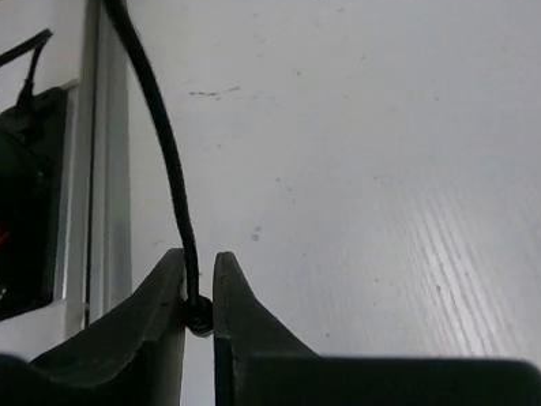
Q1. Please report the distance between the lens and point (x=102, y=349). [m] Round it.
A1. 0.08 meters

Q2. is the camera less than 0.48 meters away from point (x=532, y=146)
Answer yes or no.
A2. Yes

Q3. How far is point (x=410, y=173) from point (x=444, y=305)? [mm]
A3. 74 millimeters

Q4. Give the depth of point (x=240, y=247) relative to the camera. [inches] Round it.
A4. 12 inches

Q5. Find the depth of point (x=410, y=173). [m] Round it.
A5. 0.29 meters

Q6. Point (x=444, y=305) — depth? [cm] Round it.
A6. 25 centimeters

